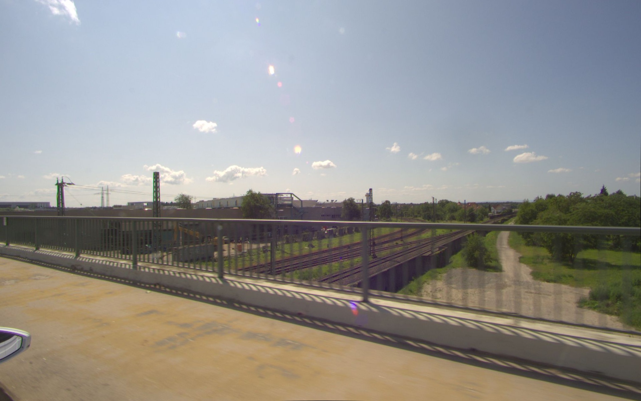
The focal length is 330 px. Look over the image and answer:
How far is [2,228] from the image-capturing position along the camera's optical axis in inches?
424

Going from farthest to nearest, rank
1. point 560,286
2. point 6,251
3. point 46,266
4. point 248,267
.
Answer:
1. point 248,267
2. point 560,286
3. point 6,251
4. point 46,266

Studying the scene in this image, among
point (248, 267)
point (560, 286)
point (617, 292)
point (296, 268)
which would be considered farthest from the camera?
point (248, 267)

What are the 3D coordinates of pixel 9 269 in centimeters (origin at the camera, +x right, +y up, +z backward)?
(-694, -135, -730)

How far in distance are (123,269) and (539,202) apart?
8729cm

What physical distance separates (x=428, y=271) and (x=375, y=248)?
1240 inches

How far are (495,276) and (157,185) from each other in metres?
42.2

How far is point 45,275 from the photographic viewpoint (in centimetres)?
678

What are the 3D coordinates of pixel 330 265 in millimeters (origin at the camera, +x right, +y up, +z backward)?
(1546, -9252, -53538)

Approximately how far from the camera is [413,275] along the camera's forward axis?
152 ft

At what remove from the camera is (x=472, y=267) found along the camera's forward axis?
161 feet

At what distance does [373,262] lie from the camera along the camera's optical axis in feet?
186

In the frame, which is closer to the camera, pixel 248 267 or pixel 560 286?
pixel 560 286

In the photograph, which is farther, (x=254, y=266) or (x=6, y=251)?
(x=254, y=266)

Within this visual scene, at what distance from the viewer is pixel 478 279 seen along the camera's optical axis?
41.5 m

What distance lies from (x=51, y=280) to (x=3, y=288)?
2.20 feet

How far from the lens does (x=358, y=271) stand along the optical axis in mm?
48515

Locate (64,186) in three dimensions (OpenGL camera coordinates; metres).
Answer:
(-29.85, 2.22, -38.13)

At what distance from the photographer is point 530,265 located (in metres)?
51.0

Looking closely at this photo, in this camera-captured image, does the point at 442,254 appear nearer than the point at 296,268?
No

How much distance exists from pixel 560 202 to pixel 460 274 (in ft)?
154

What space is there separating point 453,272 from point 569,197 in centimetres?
4516

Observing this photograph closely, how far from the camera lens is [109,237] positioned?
698 centimetres
